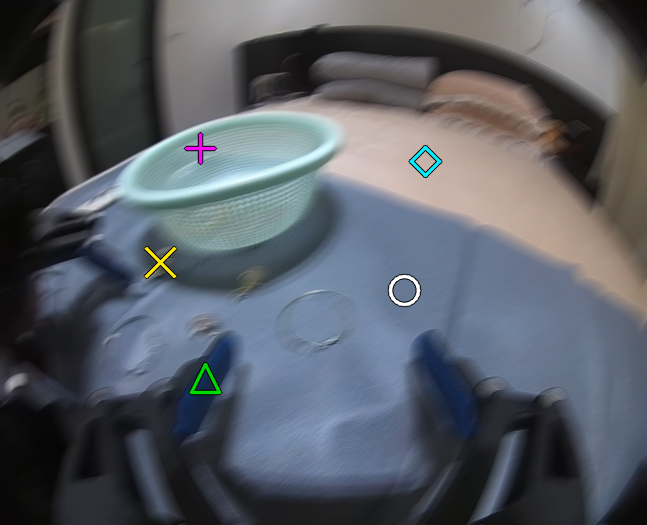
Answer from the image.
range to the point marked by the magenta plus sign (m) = 0.249
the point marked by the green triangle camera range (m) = 0.077
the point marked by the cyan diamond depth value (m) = 0.381
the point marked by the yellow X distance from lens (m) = 0.181
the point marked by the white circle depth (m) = 0.167
